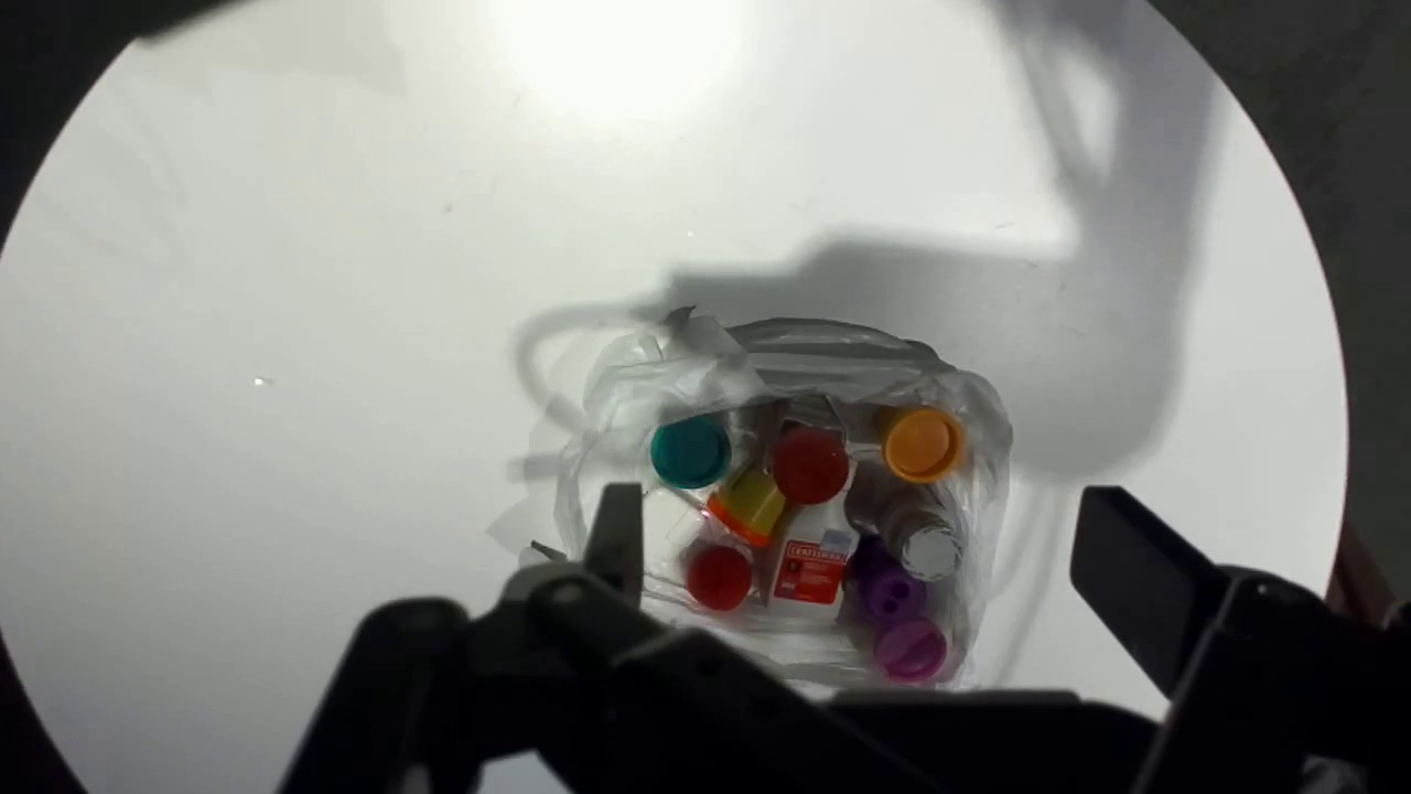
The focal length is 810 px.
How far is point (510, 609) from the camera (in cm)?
11.8
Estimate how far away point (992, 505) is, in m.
0.552
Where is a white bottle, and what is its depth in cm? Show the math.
Location: (816, 544)
Edges: (771, 542), (846, 562)
Apparent size = √((846 − 771)² + (562 − 542)²) = 78 px
True size ≈ 5.5 cm
Depth = focal length × true size / apparent size = 810 × 5.5 / 78 = 57.1 cm
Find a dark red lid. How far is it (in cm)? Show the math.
Location: (810, 455)
Edges: (810, 427), (810, 504)
Apparent size = 504 − 427 = 77 px
True size ≈ 4.7 cm
Depth = focal length × true size / apparent size = 810 × 4.7 / 77 = 49.4 cm
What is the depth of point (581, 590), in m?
0.115
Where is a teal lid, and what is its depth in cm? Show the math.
Location: (688, 442)
Edges: (653, 464), (728, 443)
Apparent size = √((728 − 653)² + (464 − 443)²) = 78 px
True size ≈ 5.1 cm
Depth = focal length × true size / apparent size = 810 × 5.1 / 78 = 53.0 cm
